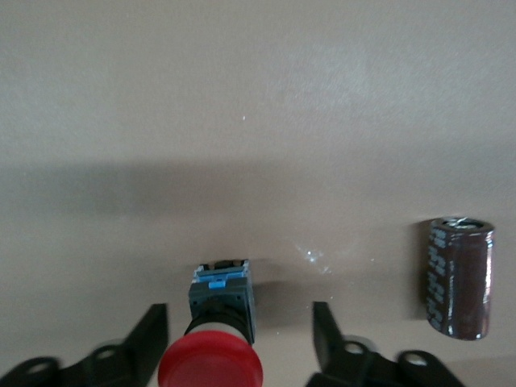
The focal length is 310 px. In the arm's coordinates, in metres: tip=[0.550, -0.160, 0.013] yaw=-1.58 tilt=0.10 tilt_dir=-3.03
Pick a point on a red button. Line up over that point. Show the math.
Red button: at (206, 358)
Where the gripper would land: (242, 295)
Gap right in the image ≈ -0.009 m
Gap up in the image ≈ 0.018 m (measured parallel to the ground, though from here the point appears below the landing spot)
Image right, in the arm's axes = (cos(yaw), sin(yaw)) = (cos(-1.58), sin(-1.58)) = (-0.009, -1.000)
Image up, in the arm's axes = (-sin(yaw), cos(yaw)) = (1.000, -0.009)
Move = gap right · image right + gap up · image up = -0.009 · (-0.009, -1.000) + 0.018 · (1.000, -0.009) = (0.018, 0.009) m
Target = tip + move = (0.550, -0.160) + (0.018, 0.009) = (0.568, -0.151) m
Distance to move = √(0.018² + 0.009²) = 0.02012 m
Lined up already (within 0.02 m)? 0.02012 ≥ 0.02, so no
